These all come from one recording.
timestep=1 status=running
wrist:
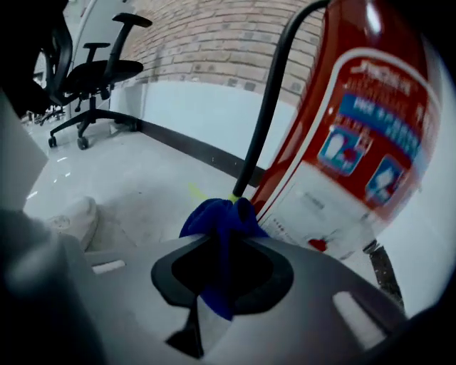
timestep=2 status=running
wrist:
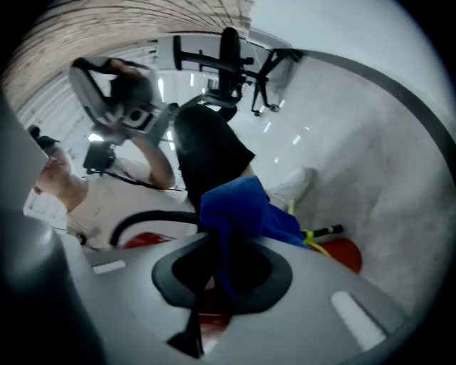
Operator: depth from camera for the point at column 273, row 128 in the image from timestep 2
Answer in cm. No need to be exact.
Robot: 63
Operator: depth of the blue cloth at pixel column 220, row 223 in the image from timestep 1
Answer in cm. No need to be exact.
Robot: 11
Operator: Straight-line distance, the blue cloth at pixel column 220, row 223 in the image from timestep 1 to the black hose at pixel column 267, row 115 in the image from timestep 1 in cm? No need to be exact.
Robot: 12
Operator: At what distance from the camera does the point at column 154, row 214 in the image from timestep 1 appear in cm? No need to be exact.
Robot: 22
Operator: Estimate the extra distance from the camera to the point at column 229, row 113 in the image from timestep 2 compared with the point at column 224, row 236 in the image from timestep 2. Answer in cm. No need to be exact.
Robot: 77
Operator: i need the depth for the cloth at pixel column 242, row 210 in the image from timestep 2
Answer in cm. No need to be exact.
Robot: 10
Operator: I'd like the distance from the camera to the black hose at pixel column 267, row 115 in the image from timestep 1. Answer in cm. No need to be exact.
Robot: 9
